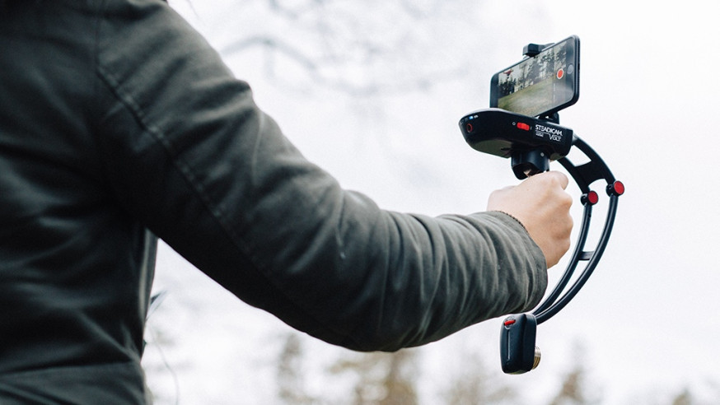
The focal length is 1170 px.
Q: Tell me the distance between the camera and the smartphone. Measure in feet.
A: 4.8
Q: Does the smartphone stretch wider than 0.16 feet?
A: Yes
